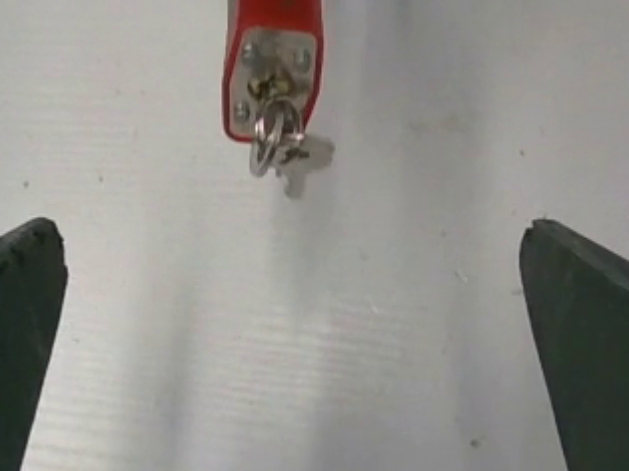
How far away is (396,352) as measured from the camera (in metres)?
0.278

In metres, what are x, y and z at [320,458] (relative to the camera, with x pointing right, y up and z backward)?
(0.002, -0.074, -0.271)

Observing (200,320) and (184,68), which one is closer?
(200,320)

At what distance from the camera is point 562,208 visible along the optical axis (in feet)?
0.948

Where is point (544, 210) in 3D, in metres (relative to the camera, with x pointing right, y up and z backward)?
(0.085, 0.010, -0.289)

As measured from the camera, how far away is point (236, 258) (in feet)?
0.944

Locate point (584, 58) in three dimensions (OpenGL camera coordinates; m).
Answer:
(0.107, 0.070, -0.303)

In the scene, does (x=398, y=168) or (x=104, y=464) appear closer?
(x=104, y=464)

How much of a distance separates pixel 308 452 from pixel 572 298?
0.539 ft

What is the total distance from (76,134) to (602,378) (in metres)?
0.237

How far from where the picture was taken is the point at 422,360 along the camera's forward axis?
0.277 meters

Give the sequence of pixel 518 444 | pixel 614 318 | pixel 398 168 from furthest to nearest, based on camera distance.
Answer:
pixel 398 168 > pixel 518 444 > pixel 614 318

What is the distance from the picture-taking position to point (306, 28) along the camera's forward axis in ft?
0.473

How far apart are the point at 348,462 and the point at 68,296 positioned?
115 mm

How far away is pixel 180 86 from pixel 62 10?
63mm

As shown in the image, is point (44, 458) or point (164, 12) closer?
point (44, 458)

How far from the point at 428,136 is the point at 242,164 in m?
0.072

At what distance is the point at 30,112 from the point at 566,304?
240mm

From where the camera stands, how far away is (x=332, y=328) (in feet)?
0.921

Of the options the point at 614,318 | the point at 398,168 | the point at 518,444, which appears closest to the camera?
the point at 614,318

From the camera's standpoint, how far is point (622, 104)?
0.978 feet

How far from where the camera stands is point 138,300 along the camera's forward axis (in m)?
0.285

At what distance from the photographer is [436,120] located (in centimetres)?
29.8
